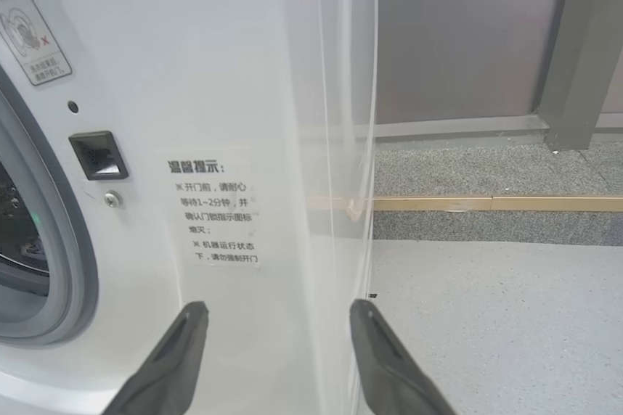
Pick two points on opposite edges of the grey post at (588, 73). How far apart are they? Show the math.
True size ≈ 14.4 cm
Opposite edges: (549, 63), (611, 79)
Size in the image = √((611 − 549)² + (79 − 63)²) = 64 px
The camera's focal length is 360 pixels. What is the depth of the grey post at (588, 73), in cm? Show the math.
Distance = focal length × true size ÷ size in the image = 360 × 14.4 ÷ 64 = 81.0 cm
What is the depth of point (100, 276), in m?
0.229
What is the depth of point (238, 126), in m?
0.121
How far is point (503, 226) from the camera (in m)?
0.801
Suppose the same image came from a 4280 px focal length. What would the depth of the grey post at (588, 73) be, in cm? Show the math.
Distance = focal length × true size ÷ size in the image = 4280 × 14.4 ÷ 64 = 963.0 cm
